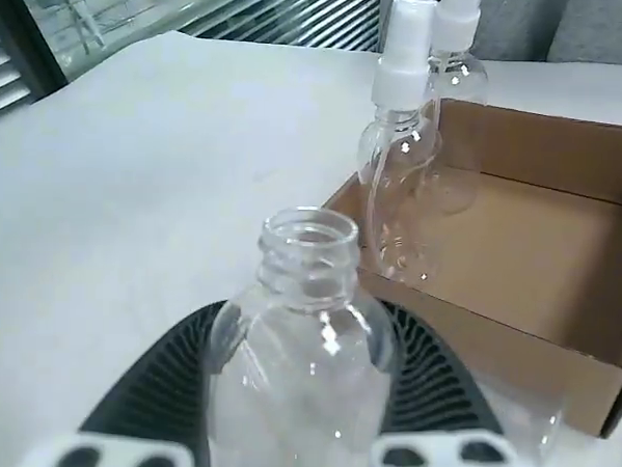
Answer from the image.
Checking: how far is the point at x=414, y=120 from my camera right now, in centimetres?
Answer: 21.4 centimetres
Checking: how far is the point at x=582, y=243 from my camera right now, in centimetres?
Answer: 26.8 centimetres
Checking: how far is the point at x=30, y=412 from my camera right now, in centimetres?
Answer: 25.8 centimetres
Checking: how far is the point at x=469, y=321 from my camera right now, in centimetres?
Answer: 20.2 centimetres
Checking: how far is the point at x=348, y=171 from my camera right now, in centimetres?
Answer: 36.6 centimetres
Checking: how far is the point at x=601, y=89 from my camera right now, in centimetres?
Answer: 37.7 centimetres
